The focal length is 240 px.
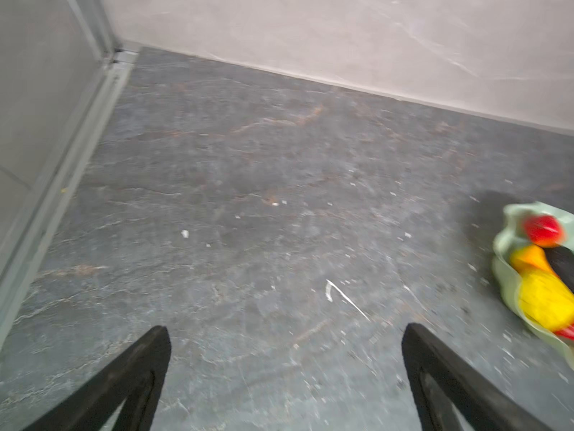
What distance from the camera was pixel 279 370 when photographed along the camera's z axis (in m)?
0.281

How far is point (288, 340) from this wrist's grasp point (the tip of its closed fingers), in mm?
218

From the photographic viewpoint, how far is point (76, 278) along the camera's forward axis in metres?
0.279

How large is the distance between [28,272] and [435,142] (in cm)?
65.7

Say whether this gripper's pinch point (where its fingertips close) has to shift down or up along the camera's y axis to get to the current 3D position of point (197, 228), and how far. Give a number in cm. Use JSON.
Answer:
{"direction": "up", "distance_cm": 3.2}

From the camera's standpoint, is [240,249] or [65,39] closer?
[240,249]

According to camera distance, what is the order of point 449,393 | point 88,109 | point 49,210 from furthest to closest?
point 88,109
point 49,210
point 449,393

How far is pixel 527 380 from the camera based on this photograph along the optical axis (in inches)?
12.89

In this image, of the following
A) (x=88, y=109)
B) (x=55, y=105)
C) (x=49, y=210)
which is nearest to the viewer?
(x=49, y=210)

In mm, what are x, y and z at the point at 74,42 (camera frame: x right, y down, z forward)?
(-334, -254, 369)

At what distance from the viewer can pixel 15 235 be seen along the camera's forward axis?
313 mm

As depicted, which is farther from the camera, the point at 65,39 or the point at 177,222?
the point at 65,39

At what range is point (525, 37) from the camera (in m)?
0.426

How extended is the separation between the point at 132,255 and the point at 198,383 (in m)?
0.160

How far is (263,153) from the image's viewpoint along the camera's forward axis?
1.283ft

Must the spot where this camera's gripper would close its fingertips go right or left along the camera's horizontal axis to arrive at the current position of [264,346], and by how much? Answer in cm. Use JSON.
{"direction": "left", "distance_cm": 2.6}

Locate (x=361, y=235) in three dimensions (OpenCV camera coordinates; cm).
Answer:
(11.2, 2.7, 36.6)

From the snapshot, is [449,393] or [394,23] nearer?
[449,393]

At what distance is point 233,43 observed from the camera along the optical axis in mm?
440

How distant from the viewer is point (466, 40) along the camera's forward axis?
43.2 centimetres

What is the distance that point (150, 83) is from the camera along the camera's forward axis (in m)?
0.407

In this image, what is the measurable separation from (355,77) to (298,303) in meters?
0.424

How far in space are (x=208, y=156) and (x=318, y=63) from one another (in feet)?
0.922

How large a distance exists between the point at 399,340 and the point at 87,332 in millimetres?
365

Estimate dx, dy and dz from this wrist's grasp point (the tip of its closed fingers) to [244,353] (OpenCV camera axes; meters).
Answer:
(-0.048, 0.099, 0.185)

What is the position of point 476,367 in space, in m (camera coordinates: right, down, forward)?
(0.247, 0.185, 0.322)

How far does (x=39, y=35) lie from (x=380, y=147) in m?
0.538
